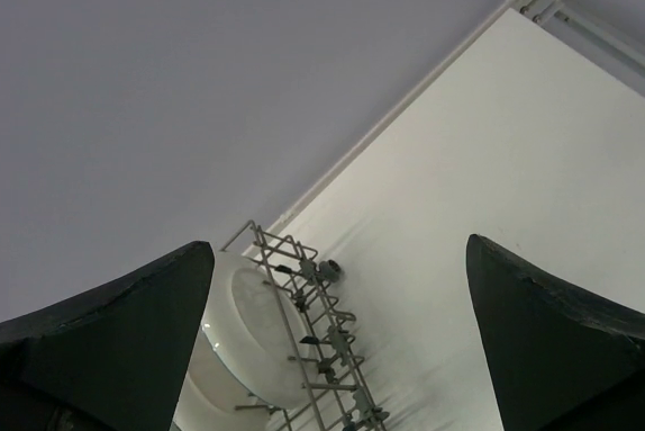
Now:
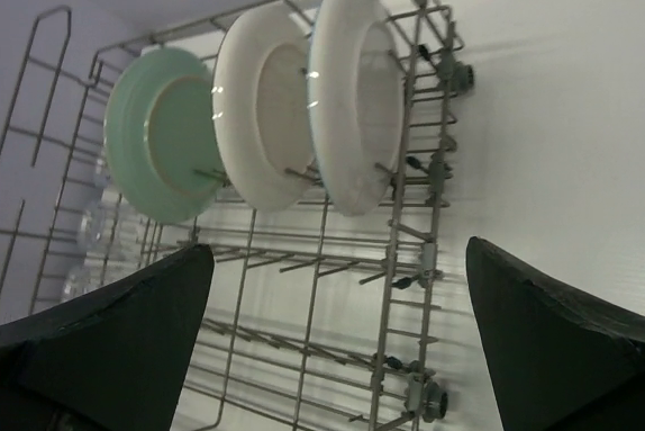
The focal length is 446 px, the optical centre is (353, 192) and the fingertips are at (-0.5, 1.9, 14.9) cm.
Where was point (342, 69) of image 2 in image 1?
[224, 308]
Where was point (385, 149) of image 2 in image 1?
[291, 345]
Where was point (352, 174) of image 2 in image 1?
[278, 380]
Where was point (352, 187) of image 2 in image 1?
[283, 389]
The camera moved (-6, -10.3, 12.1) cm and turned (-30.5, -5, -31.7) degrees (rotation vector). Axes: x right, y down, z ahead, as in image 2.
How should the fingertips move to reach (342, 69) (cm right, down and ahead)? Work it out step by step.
Same point in image 1: (224, 308)
Lens distortion: small
Corrected for the turn = (224, 308) rotated by (30.5, 5, 31.7) degrees = (284, -1)
Shift in y = -1 − 69 = -70 px
Pixels from centre = -1 − 192 = -193 px
Depth = (focal length × move down − pixels from centre × move ahead) ÷ shift = (446 × (-10.3) − (-193) × 12.1) ÷ (-70) = (-4593.8 − (-2335.3)) ÷ (-70) = -2258.5 ÷ (-70) = 32.3 cm
Right of the camera = (x − centre x) × depth ÷ focal length = (342 − 353) × 32.3 ÷ 446 = -0.8 cm
Down from the camera = (y − centre y) × depth ÷ focal length = (69 − 192) × 32.3 ÷ 446 = -8.9 cm
From the fingertips = (right, down, depth) − fingertips = (-0.8, -8.9, 32.3) − (-0.5, 1.9, 14.9) = (-0.3, -10.8, 17.4) cm
If I closed now, would that point be between the fingertips? no
